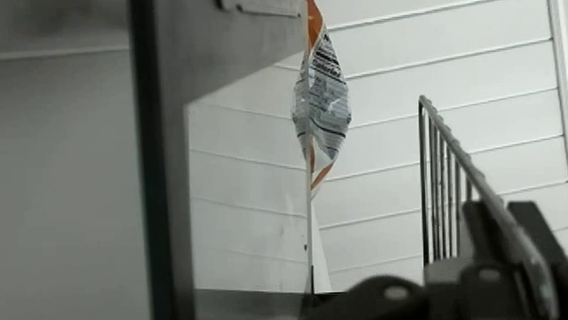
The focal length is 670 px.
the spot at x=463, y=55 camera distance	42.0 in
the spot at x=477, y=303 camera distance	4.5 in
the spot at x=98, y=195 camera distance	8.2 in
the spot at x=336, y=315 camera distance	4.4 in
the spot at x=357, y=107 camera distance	43.5 in
